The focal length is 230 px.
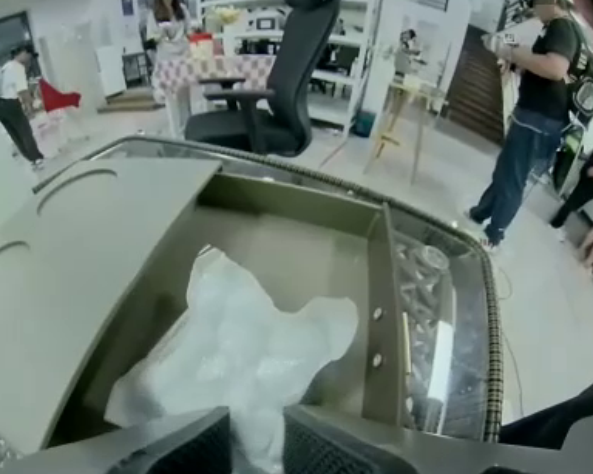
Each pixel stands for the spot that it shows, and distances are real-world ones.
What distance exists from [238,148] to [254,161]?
662 mm

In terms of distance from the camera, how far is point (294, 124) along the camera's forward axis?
38.83 inches

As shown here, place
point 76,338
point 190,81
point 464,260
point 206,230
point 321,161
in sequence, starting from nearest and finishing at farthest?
point 76,338 → point 206,230 → point 464,260 → point 190,81 → point 321,161

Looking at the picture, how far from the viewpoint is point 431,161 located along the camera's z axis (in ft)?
8.361

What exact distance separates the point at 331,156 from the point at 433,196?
0.921 meters

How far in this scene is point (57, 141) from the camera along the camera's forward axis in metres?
2.324

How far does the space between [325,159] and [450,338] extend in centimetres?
202.6

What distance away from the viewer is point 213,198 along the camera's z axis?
0.217 m

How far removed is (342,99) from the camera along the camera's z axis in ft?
9.696

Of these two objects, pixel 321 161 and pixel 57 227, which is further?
pixel 321 161

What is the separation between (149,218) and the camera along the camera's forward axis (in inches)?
5.28

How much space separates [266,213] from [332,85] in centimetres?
336.1

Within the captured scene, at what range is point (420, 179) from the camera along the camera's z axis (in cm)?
212.1

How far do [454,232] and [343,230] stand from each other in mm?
152

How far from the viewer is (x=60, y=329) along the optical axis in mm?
68

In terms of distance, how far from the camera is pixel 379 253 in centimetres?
18.5

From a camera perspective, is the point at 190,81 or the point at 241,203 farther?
the point at 190,81

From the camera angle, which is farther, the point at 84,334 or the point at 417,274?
the point at 417,274

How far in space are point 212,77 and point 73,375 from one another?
1.419 m

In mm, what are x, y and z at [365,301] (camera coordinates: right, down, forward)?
(54, 48, 174)

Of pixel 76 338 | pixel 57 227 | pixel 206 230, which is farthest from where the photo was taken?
pixel 206 230

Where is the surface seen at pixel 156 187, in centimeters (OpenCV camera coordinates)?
(-10.5, -4.3, 16.2)

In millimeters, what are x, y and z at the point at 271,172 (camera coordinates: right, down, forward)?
(-33, -88, 319)
